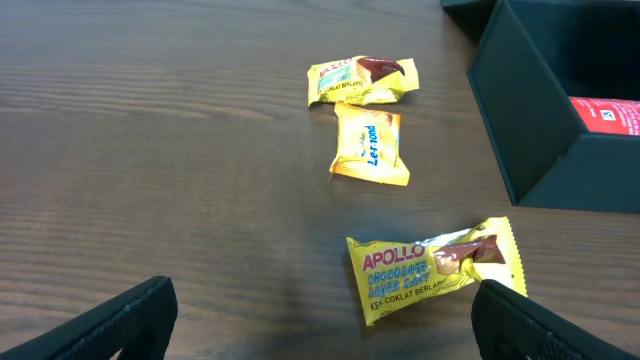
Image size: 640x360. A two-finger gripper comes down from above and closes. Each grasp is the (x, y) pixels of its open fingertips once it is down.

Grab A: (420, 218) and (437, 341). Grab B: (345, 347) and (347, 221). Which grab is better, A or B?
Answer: A

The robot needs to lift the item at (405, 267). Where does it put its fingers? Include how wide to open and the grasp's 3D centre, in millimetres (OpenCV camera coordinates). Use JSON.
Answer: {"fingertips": [[416, 232], [439, 320]], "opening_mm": 58, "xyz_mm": [67, 59, 207]}

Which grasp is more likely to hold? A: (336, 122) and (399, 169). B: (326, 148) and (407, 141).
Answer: B

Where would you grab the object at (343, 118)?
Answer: [[324, 137], [408, 152]]

